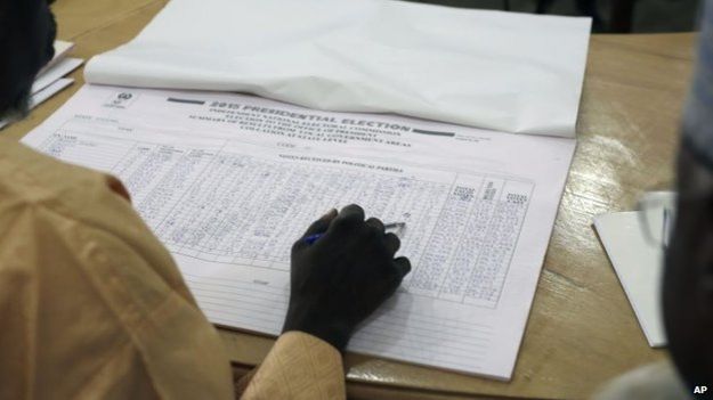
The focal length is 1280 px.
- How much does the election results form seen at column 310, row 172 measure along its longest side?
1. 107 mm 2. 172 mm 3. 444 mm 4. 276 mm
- 3.
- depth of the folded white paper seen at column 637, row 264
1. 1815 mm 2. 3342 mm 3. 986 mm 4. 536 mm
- 3.
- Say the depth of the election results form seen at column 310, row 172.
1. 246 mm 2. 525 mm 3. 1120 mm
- 3.
